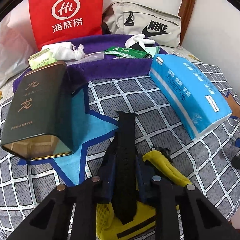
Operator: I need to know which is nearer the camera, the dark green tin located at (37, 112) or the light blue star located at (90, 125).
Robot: dark green tin
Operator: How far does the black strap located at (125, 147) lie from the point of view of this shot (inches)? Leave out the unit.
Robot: 4.7
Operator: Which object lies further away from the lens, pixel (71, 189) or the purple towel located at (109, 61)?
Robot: purple towel located at (109, 61)
